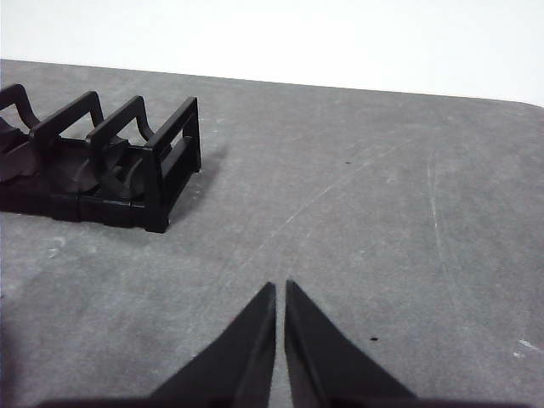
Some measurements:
Question: Could you estimate how far the point at (355,270) is from the camera? Tell me briefly.
Answer: In this image, the depth of the point at (355,270) is roughly 30.2 centimetres.

Question: depth from camera for the point at (399,359)
Tell me briefly.
Answer: The z-distance from the camera to the point at (399,359) is 23.9 centimetres.

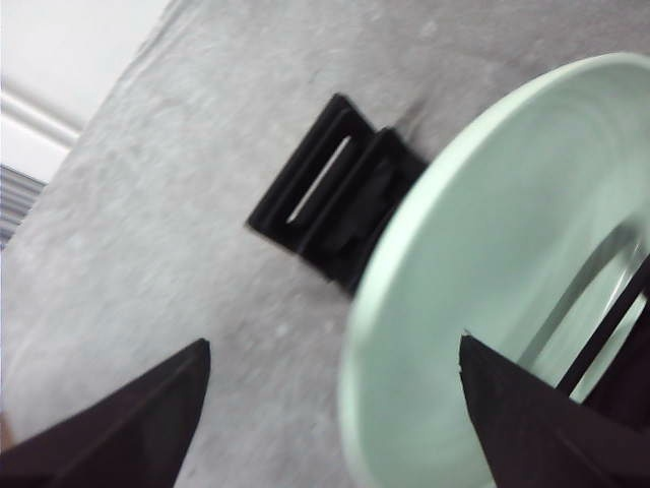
Question: Could you estimate how far the point at (48,17) is from the camera? Tell me briefly.
Answer: In this image, the depth of the point at (48,17) is roughly 112.5 centimetres.

Question: depth from camera for the point at (485,172)
Tell me briefly.
Answer: The z-distance from the camera to the point at (485,172) is 16.4 centimetres.

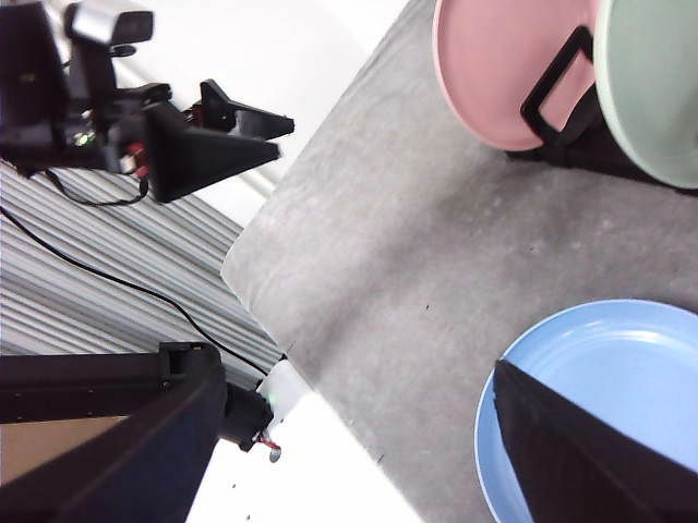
Question: Could you estimate how far the point at (542,228) is from the camera? Tell me briefly.
Answer: In this image, the depth of the point at (542,228) is roughly 48.2 centimetres.

Question: depth from camera for the point at (46,378)
Tell me briefly.
Answer: The z-distance from the camera to the point at (46,378) is 45.0 centimetres.

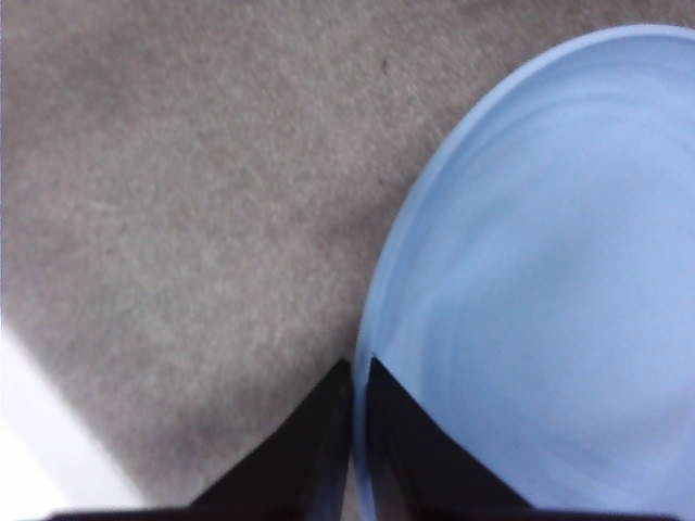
Question: Could you estimate how far the point at (554,170) is from the camera? Tell me briefly.
Answer: In this image, the depth of the point at (554,170) is roughly 16.1 centimetres.

Question: depth from camera for the point at (110,26)
Tell me briefly.
Answer: The z-distance from the camera to the point at (110,26) is 14.7 centimetres.

